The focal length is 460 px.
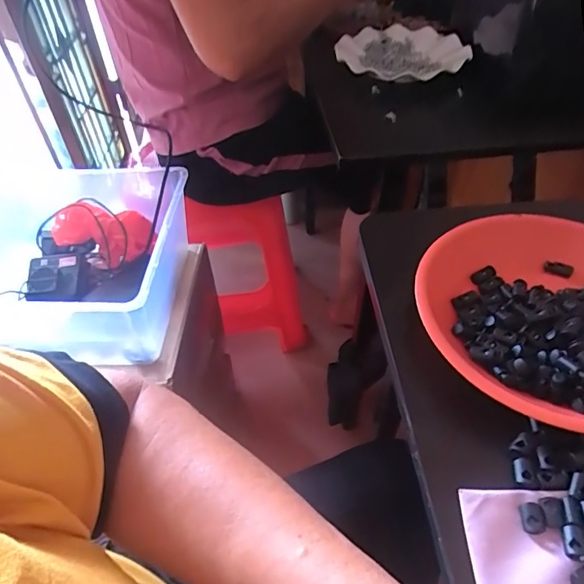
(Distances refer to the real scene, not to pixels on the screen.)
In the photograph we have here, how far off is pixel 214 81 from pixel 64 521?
66.5cm

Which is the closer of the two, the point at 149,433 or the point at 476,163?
the point at 149,433

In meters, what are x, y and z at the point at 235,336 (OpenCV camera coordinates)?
(-0.142, 0.110, 1.149)

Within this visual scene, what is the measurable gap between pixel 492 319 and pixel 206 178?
2.006 feet

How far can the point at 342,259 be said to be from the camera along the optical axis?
3.904ft

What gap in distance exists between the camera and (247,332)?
1149mm

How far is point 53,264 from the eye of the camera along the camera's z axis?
0.695 m

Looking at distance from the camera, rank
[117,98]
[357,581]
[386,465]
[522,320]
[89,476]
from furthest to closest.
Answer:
[117,98] → [386,465] → [522,320] → [89,476] → [357,581]

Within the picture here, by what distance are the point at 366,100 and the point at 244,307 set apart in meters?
0.603

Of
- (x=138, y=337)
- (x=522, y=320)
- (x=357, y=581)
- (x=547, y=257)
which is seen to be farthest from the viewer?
(x=138, y=337)

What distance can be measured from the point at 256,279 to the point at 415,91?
892mm

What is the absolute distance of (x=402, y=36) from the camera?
0.716 m

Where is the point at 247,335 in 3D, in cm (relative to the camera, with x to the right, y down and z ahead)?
(-11.0, 10.8, 114.9)

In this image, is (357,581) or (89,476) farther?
(89,476)

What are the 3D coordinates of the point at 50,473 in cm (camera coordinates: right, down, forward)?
(-10.9, 8.2, 20.7)

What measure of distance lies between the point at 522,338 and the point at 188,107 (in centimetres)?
63.4

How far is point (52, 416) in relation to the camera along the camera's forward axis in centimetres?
21.9

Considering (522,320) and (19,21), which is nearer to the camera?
(522,320)

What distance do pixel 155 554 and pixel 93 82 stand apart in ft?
4.933

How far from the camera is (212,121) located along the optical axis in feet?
2.463

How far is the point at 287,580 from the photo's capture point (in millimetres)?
207

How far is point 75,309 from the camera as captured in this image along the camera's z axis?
529 millimetres

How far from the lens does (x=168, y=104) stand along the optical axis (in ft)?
2.409
